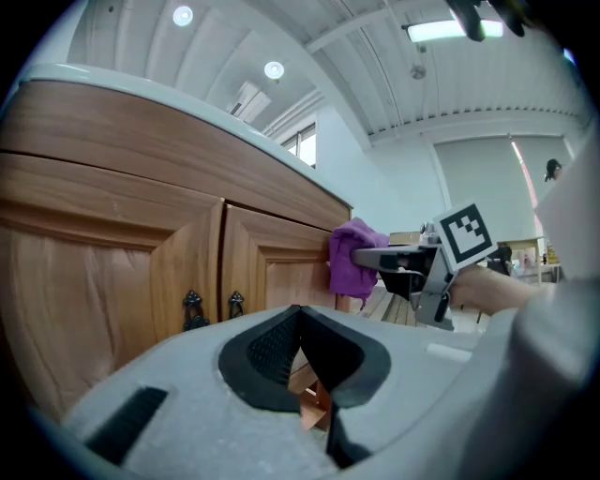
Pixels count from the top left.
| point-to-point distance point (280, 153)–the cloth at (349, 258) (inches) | 7.3 |
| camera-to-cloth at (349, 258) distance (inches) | 8.7 |
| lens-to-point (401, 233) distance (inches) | 74.2 |
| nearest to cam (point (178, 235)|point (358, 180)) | point (178, 235) |
